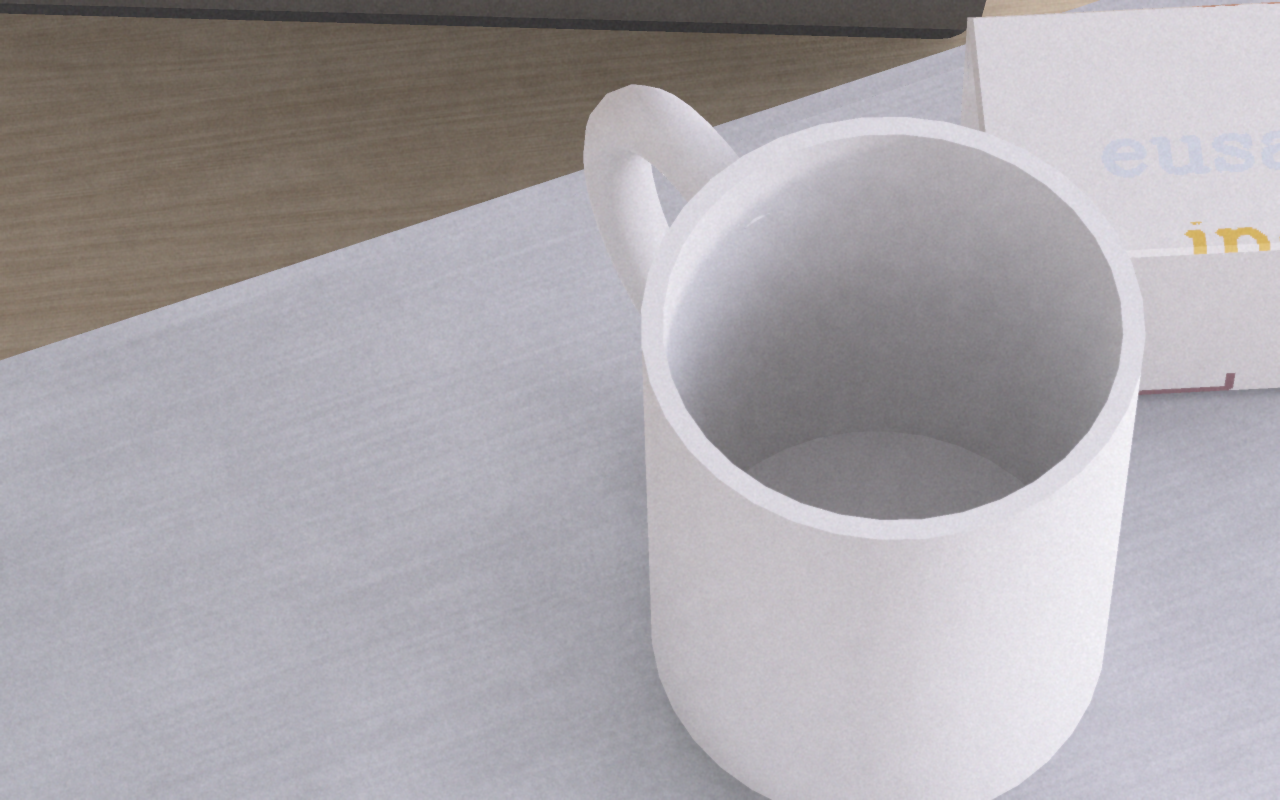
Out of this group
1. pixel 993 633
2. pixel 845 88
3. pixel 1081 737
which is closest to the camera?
pixel 993 633

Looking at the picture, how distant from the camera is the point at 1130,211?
2.299 ft

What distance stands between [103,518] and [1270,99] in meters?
0.188

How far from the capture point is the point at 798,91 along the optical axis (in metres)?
1.065

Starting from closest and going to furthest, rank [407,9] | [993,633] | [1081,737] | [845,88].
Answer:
[993,633] < [1081,737] < [845,88] < [407,9]

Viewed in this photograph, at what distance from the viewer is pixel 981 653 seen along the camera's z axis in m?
0.654

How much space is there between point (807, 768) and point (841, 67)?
40.8cm

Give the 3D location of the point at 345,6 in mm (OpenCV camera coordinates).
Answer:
(-66, -88, 1059)

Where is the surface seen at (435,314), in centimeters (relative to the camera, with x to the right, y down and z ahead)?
(-3.2, -1.3, 74.1)

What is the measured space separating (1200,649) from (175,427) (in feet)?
0.527

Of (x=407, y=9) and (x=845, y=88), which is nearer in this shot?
(x=845, y=88)

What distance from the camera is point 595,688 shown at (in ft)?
2.315

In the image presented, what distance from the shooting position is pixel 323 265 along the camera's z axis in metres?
0.747

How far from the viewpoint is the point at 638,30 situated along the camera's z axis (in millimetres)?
1072

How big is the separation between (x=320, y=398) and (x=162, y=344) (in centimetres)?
2.7

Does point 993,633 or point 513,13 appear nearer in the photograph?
point 993,633

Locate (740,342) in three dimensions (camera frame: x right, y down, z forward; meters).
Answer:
(0.015, -0.008, 0.688)

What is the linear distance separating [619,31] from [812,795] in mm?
413

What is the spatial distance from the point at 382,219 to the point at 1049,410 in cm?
37.5

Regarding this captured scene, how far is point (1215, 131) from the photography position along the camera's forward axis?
2.323 feet

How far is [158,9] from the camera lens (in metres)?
1.074

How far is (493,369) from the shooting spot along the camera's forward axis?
2.414 feet

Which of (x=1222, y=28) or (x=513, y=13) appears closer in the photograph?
(x=1222, y=28)
